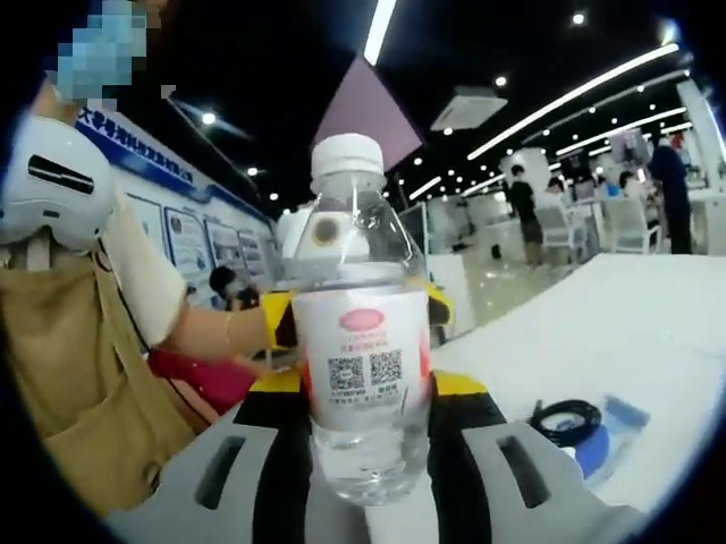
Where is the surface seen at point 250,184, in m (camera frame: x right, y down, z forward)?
(-2.125, -1.482, 3.765)

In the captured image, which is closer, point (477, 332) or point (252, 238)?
point (477, 332)

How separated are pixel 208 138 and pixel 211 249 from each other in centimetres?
138.3

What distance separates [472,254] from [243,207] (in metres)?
4.951

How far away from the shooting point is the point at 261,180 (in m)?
3.802

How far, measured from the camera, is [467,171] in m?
5.098

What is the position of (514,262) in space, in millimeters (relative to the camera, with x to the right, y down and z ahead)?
(2901, -88, 4184)

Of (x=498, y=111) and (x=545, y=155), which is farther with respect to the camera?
(x=545, y=155)

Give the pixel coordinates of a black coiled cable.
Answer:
[567, 422]

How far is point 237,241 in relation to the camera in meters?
3.134

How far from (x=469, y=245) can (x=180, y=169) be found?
5.576 metres

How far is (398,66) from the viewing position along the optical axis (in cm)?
195.6

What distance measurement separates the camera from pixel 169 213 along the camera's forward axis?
150.2 cm

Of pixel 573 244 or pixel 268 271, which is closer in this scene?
pixel 573 244

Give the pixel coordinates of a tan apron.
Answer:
(79,374)

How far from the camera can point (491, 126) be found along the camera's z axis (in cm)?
368.2

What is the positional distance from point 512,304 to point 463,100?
2.629 m

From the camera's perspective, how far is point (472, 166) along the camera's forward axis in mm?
5034

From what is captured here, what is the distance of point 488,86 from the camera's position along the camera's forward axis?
7.519 ft
